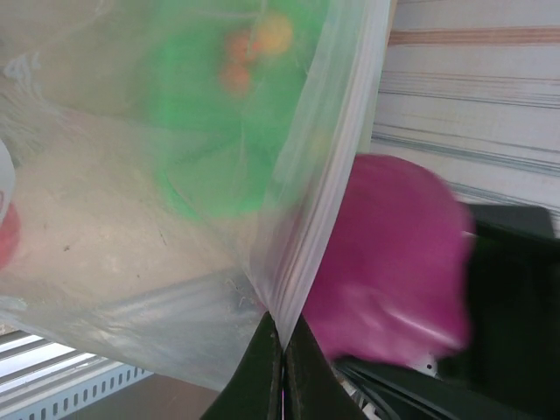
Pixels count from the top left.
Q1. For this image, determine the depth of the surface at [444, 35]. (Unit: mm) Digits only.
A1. 704

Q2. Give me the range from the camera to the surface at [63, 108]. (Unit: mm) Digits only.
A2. 309

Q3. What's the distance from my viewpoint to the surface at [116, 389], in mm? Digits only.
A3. 459

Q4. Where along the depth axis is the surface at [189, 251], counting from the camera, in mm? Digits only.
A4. 376

